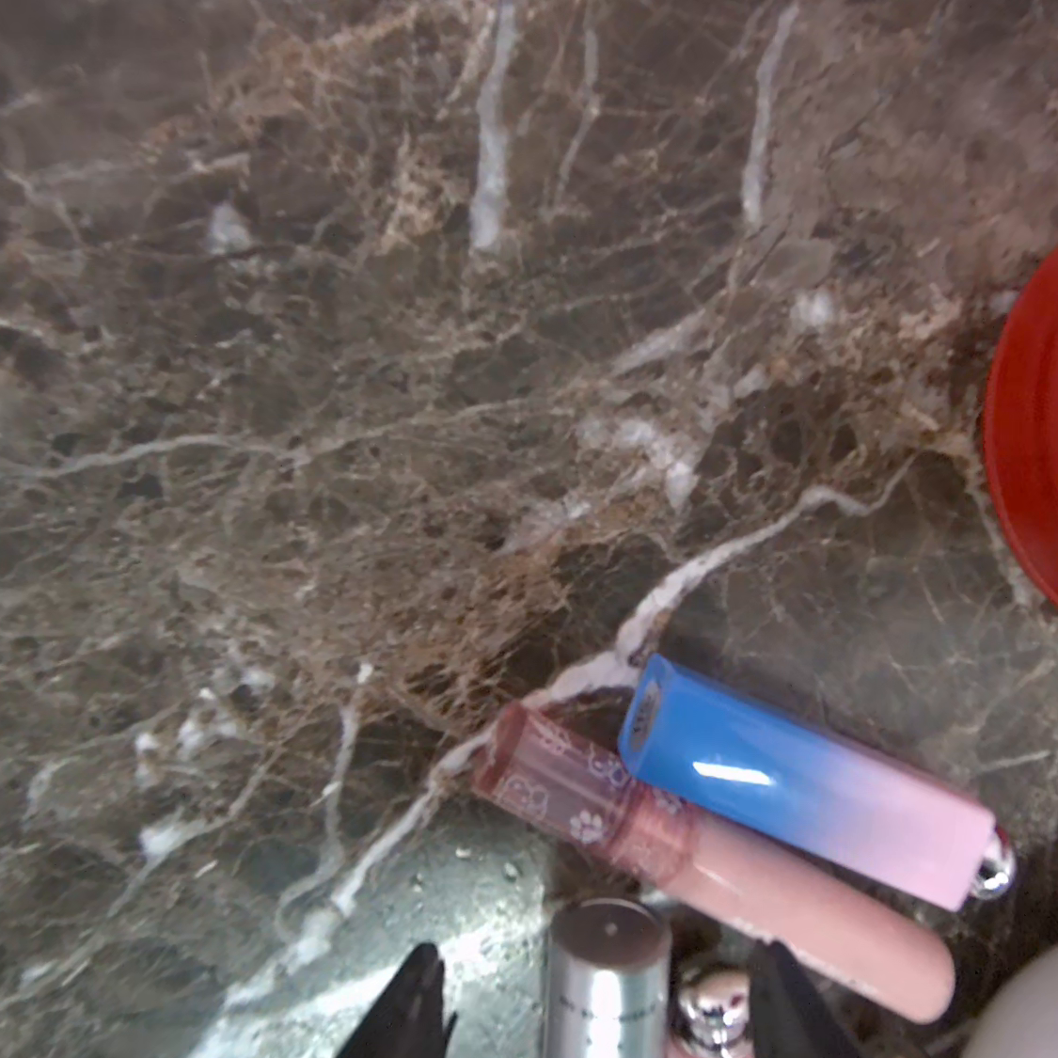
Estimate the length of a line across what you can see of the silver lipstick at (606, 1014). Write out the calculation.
Physical size ≈ 2.2 cm
Edges: (545, 1012), (666, 1017)
Size in pixels = √((666 − 545)² + (1017 − 1012)²) = 121 px
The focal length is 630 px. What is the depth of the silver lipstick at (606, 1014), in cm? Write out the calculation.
Distance = focal length × physical size ÷ size in pixels = 630 × 2.2 ÷ 121 = 11.5 cm
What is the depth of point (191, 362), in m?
0.116
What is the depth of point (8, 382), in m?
0.112
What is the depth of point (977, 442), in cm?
13.7
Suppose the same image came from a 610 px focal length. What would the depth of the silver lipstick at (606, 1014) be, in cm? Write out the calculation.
Distance = focal length × physical size ÷ size in pixels = 610 × 2.2 ÷ 121 = 11.1 cm
